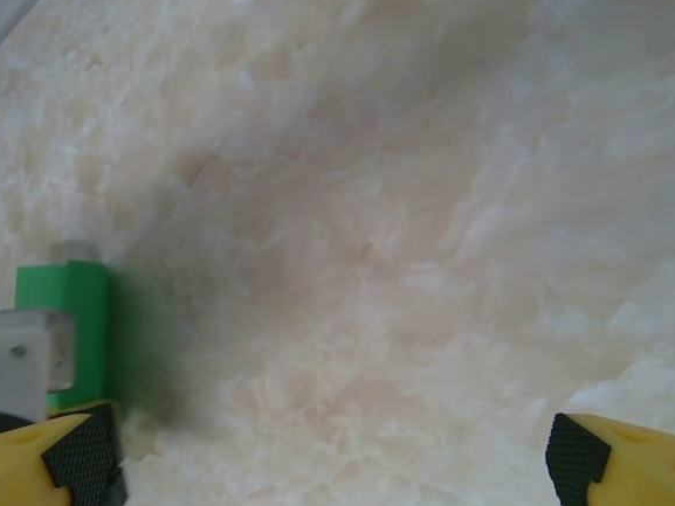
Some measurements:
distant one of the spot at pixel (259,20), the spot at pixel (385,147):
The spot at pixel (259,20).
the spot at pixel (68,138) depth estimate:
401 mm.
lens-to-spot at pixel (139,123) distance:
347 mm.
